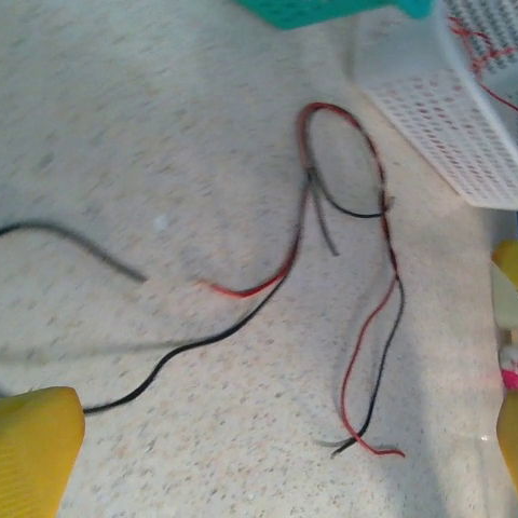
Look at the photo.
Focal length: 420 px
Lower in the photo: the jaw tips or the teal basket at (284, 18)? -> the jaw tips
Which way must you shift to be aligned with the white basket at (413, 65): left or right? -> right
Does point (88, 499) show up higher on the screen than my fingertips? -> no
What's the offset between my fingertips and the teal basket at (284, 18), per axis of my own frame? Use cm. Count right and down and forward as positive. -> -0.5, -9.0, 28.2
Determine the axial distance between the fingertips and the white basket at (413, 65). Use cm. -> 29.2
